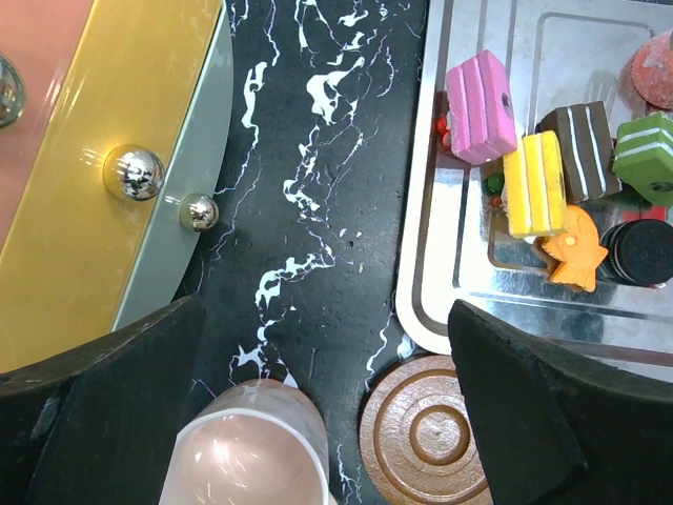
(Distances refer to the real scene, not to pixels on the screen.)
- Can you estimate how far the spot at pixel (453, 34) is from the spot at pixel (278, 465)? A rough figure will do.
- around 34 centimeters
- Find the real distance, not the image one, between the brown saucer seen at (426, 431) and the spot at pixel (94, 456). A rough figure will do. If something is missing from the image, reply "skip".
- around 24 centimeters
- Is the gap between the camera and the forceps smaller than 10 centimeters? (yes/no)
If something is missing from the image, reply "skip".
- skip
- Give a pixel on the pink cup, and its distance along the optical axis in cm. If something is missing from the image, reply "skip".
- (248, 442), 28 centimeters
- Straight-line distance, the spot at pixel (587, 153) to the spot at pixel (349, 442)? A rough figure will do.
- around 25 centimeters
